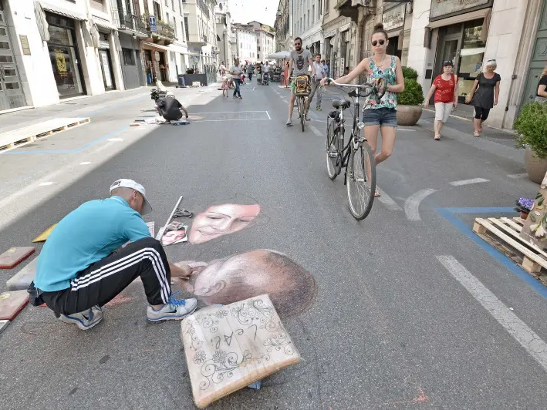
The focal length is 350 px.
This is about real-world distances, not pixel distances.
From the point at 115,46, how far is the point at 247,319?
93.9ft

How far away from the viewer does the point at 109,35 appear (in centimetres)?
2503

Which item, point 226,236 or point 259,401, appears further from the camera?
point 226,236

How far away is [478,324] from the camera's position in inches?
95.4

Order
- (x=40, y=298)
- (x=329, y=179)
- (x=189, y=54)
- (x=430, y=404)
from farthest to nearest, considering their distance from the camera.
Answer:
(x=189, y=54), (x=329, y=179), (x=40, y=298), (x=430, y=404)

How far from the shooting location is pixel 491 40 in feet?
32.3

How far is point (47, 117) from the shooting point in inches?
503

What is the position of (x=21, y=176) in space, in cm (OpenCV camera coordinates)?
(-425, -49, 596)

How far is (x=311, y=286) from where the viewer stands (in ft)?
9.40

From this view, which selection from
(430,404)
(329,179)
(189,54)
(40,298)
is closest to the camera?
(430,404)

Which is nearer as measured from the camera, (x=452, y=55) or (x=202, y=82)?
(x=452, y=55)

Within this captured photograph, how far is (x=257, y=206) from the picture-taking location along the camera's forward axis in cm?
449

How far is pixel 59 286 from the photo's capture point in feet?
6.96

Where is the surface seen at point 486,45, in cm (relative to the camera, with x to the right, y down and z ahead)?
(612, -458, 1012)

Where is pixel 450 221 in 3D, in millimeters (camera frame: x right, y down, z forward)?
(2017, 189, 4001)

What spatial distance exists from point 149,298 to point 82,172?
15.1 ft

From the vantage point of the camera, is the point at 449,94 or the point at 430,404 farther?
the point at 449,94

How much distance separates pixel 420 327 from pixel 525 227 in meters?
1.73

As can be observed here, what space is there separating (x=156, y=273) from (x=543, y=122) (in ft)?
17.5

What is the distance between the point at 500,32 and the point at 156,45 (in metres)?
31.3

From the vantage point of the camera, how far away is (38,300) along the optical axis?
7.31ft

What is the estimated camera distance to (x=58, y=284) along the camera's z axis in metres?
2.12

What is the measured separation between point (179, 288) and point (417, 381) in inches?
71.8
